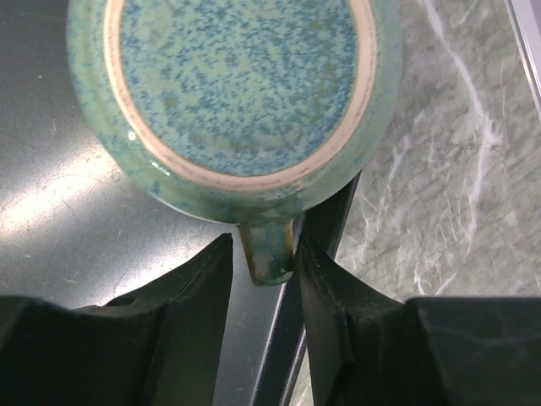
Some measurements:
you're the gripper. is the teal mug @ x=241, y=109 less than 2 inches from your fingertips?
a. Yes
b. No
b
